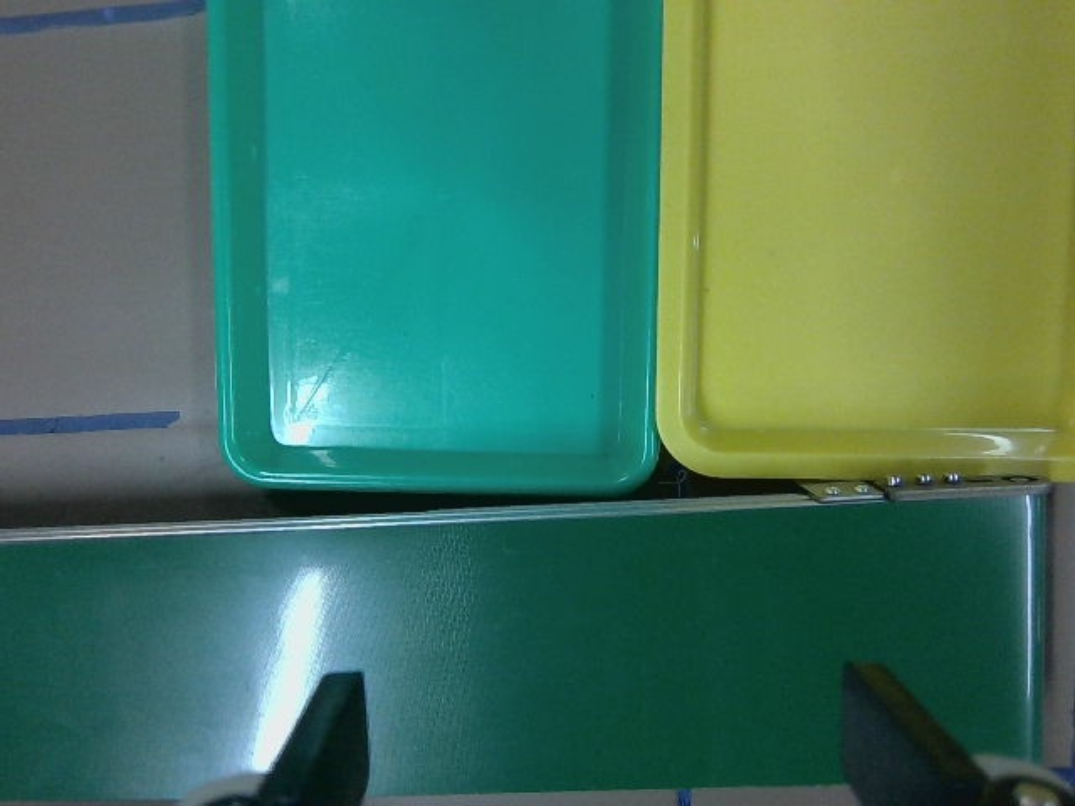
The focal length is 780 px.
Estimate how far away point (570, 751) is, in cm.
41.5
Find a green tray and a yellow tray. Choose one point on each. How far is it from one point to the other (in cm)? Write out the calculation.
Green tray: at (434, 167), depth ≈ 45.0 cm
Yellow tray: at (867, 309), depth ≈ 44.4 cm
Offset across the image ≈ 26.1 cm
Depth offset = 45.0 - 44.4 = 0.6 cm
Distance = sqrt(offset across the image^2 + depth offset^2) = sqrt(26.1^2 + 0.6^2) = 26.1 cm
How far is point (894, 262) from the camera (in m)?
0.441
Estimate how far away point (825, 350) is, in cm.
44.8
